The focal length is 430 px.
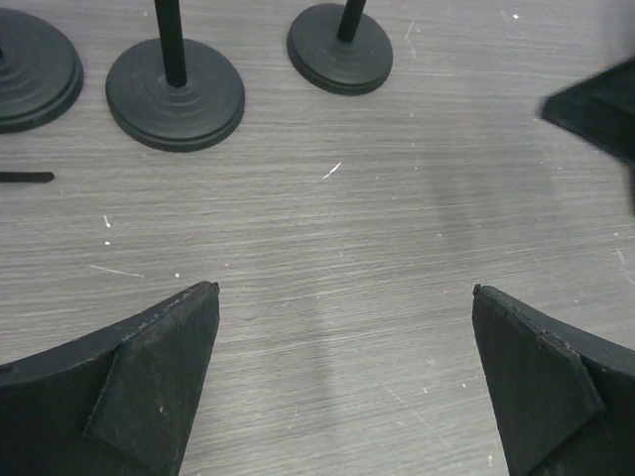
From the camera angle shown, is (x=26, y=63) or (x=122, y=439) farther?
(x=26, y=63)

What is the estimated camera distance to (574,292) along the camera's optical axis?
1.275 ft

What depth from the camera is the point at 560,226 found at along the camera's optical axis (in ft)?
1.360

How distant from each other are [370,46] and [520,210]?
224 mm

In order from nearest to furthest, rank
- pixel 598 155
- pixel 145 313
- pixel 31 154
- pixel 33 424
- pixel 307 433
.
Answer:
pixel 33 424, pixel 145 313, pixel 307 433, pixel 31 154, pixel 598 155

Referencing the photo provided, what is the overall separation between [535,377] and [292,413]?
0.239m

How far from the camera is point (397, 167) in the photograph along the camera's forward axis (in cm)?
40.3

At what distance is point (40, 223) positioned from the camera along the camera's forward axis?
0.323 meters

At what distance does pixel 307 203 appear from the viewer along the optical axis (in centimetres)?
37.0

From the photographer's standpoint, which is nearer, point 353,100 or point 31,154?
point 31,154

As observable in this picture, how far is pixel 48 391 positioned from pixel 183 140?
31.1cm

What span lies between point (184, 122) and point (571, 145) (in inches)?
16.05

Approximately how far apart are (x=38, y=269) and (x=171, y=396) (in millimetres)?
252

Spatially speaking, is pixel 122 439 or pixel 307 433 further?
pixel 307 433

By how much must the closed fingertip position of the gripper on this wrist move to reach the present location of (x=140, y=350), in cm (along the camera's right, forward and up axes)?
(-4.9, -5.2, -0.6)

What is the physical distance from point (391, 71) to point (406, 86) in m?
0.023

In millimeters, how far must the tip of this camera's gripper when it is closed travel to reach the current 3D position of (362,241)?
220

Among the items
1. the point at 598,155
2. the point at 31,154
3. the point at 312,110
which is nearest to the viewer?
the point at 31,154

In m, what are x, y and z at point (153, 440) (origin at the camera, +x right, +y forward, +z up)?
(-0.038, 0.103, -0.048)

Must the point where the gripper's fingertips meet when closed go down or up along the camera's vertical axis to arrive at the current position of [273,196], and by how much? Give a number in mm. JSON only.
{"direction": "up", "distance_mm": 53}

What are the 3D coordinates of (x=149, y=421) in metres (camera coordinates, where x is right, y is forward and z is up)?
(-0.039, 0.102, -0.043)

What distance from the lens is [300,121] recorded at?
40.0cm

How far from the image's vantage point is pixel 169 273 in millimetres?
327

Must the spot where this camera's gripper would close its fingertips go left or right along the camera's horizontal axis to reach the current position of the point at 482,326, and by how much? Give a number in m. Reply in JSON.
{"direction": "right", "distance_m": 0.043}

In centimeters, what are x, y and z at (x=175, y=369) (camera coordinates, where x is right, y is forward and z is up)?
(-3.7, 11.5, -3.4)

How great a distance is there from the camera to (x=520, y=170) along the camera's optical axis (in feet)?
1.416

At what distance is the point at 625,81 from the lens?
0.210m
